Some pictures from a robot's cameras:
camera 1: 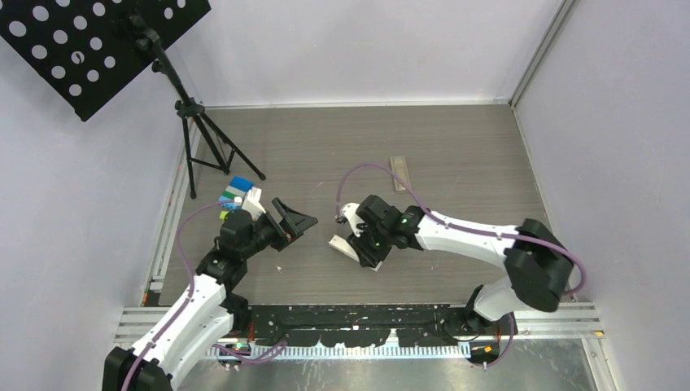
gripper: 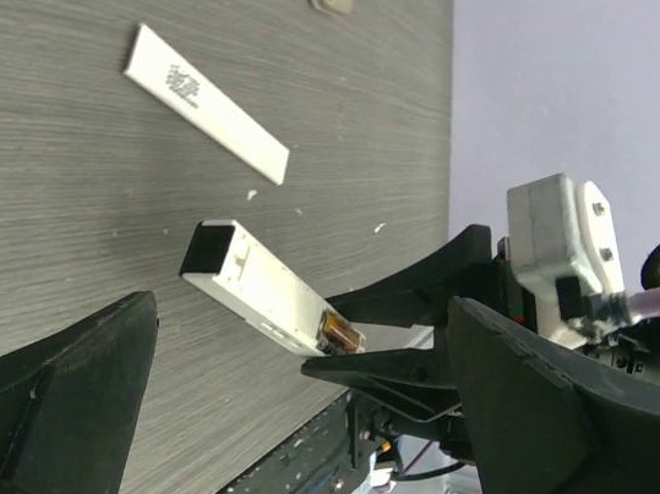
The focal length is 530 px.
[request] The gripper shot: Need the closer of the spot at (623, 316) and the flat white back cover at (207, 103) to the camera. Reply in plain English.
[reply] Closer: the spot at (623, 316)
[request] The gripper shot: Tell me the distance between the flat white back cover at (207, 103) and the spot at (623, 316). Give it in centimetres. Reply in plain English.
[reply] Estimated: 23.7 cm.
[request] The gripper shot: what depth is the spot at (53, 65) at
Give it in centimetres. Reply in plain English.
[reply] 22.0 cm from the camera.
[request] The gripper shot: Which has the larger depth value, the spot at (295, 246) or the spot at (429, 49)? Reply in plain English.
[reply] The spot at (429, 49), I'd say.
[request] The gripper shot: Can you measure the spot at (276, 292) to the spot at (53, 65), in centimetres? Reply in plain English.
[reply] Roughly 14.1 cm in a straight line.
